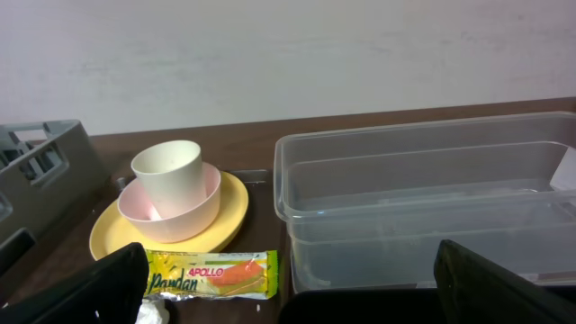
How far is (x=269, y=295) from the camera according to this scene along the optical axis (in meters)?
0.258

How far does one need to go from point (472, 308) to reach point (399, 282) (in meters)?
0.198

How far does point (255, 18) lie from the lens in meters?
0.522

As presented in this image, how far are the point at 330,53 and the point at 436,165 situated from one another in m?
0.309

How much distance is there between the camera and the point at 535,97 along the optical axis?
1.895ft

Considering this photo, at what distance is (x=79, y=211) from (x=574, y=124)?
23.66 inches

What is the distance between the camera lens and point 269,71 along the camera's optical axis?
56.9cm

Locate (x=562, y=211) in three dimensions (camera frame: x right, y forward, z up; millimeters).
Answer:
(202, 210, -37)

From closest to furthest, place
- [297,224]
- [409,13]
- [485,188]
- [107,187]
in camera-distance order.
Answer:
[297,224] < [485,188] < [107,187] < [409,13]

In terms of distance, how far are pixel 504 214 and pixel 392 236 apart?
0.268 ft

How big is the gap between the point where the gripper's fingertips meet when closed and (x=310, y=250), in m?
0.145

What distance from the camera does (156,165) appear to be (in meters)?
0.341

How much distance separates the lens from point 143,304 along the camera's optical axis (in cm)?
24.1

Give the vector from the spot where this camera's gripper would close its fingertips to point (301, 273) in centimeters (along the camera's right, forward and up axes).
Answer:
(1.5, 16.4, -6.5)

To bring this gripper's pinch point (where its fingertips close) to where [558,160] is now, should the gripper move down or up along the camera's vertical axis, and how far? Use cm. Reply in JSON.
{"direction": "up", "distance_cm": 3.5}

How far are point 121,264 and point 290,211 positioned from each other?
0.137 meters

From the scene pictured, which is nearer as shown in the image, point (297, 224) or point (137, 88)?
point (297, 224)

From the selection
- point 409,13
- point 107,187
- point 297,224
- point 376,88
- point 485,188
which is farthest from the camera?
point 376,88

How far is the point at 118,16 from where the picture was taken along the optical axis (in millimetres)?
525

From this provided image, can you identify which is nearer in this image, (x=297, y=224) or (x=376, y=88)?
(x=297, y=224)

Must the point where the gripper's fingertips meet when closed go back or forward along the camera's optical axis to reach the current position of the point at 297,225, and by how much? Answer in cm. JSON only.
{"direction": "forward", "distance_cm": 12.0}

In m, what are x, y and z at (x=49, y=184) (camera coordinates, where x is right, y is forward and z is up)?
(-0.304, 0.372, -0.030)

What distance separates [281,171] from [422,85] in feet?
1.476

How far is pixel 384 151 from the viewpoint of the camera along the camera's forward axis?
327mm

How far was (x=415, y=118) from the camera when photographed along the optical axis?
0.559 metres

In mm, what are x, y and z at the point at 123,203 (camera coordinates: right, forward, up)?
(-183, 329, -49)
